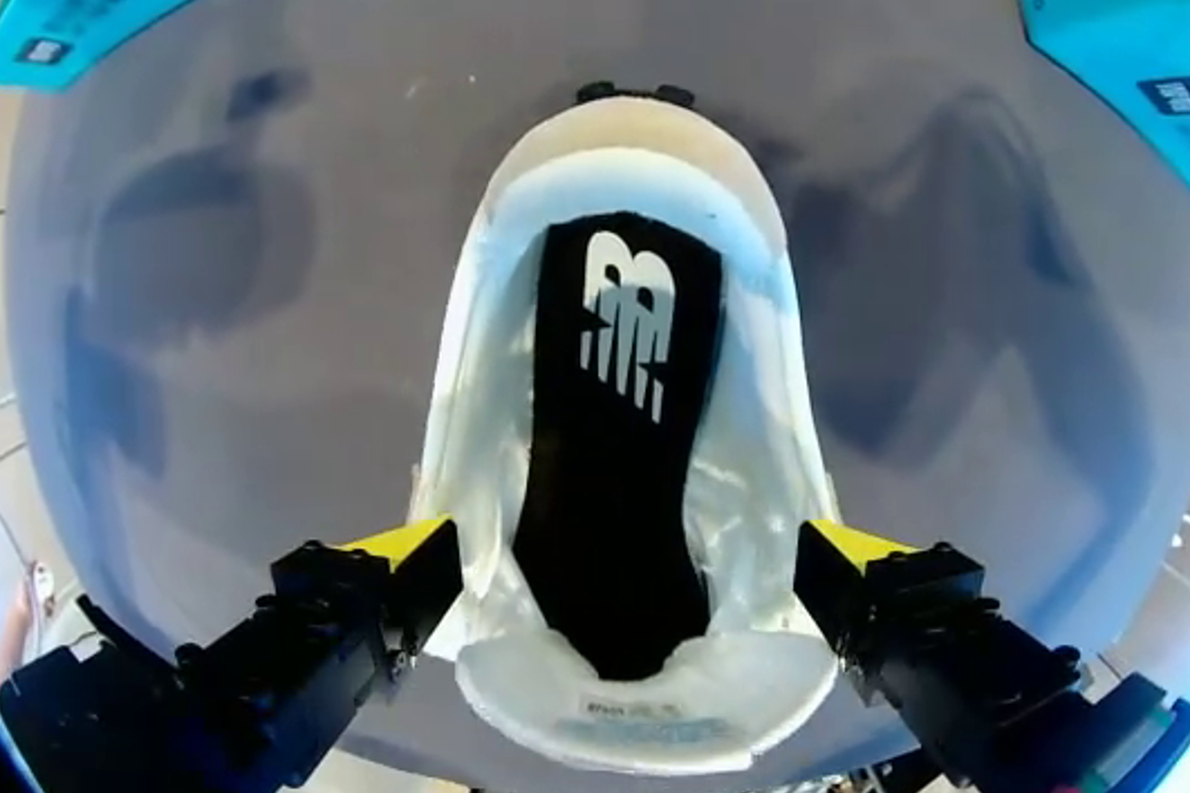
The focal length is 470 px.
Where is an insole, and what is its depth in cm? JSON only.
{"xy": [630, 290], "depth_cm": 14.2}
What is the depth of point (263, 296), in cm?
17.8
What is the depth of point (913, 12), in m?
0.155
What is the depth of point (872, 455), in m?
0.210
